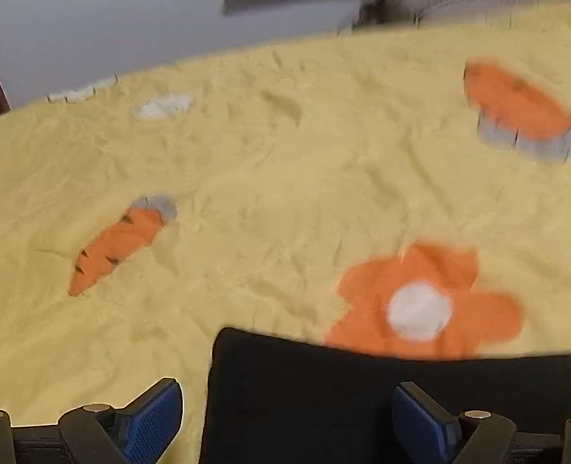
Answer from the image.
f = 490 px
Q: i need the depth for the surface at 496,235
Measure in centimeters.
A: It's 25.0 cm away.
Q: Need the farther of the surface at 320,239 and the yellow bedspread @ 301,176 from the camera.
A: The yellow bedspread @ 301,176 is further away.
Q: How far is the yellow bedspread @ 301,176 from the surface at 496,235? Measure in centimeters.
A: Best guess: 13.6 cm.
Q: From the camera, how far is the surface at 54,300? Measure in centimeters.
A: That's 27.0 cm.
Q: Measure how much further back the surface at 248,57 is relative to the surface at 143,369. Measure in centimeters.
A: Roughly 34.5 cm farther from the camera.
